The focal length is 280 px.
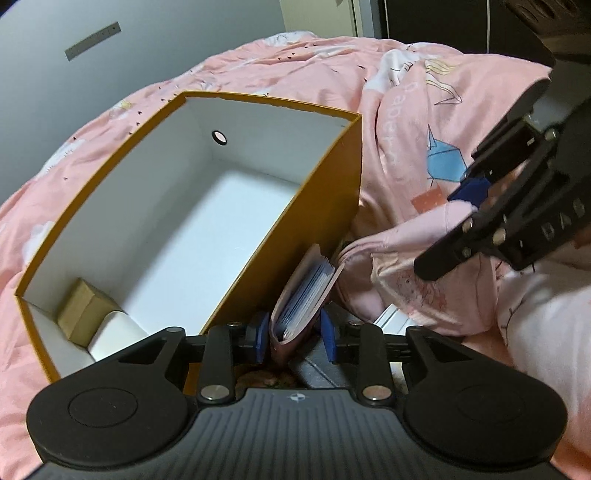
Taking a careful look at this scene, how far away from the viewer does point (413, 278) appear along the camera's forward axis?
0.159 m

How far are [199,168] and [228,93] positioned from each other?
0.130 meters

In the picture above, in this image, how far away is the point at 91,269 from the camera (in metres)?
0.243

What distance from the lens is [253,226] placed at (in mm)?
291

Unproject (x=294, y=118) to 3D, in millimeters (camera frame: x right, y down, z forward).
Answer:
(-2, -114, 226)

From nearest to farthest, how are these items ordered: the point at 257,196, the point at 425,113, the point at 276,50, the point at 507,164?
1. the point at 507,164
2. the point at 425,113
3. the point at 257,196
4. the point at 276,50

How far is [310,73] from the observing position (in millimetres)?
389

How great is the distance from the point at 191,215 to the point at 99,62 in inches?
75.87

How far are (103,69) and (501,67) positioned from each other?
212.4 centimetres

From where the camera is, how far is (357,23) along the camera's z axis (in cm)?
157.0

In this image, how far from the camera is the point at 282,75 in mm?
638

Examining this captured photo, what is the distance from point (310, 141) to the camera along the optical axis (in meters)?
0.242

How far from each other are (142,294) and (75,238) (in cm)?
9.9

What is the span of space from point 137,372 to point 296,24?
2.776 m

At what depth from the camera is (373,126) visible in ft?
0.875

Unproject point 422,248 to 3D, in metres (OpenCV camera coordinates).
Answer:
(0.074, 0.001, 0.152)

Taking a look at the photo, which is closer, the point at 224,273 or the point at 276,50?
the point at 224,273

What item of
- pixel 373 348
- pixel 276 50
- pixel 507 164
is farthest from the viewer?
pixel 276 50

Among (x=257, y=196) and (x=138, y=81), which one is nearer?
(x=257, y=196)

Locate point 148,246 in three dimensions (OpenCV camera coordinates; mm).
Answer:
(-178, -1, 298)

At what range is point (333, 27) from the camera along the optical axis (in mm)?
1732

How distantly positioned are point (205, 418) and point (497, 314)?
0.567ft

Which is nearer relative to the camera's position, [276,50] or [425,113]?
[425,113]
